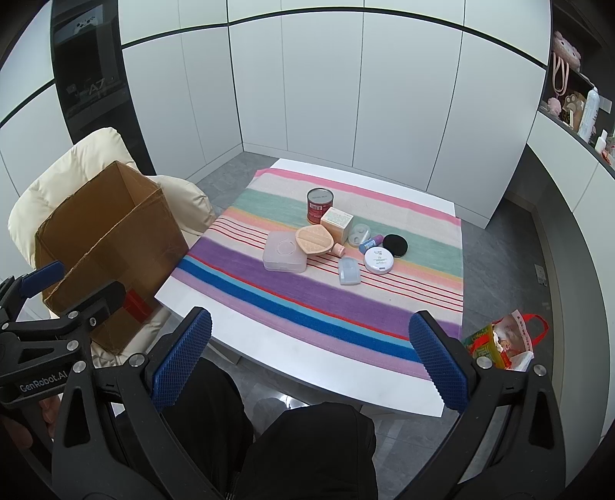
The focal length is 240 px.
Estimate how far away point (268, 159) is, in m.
1.627
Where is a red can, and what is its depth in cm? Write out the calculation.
Pixel: (319, 205)
Opposite edges: (307, 205), (332, 205)
Span in pixels = 332 - 307 = 25 px
Real span: about 5.2 cm
Depth = focal length * real span / span in pixels = 240 * 5.2 / 25 = 49.9 cm
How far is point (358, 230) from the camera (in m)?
0.487
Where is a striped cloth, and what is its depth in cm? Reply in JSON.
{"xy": [307, 296], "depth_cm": 39.8}
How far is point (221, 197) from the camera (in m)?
1.346
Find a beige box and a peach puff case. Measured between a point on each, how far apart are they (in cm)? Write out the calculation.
Beige box: at (336, 224), depth: about 44.3 cm
Peach puff case: at (313, 239), depth: about 42.7 cm
Difference across the image: about 5.3 cm
Depth difference = 44.3 - 42.7 = 1.6 cm
Distance = sqrt(difference across the image^2 + depth difference^2) = sqrt(5.3^2 + 1.6^2) = 5.5 cm
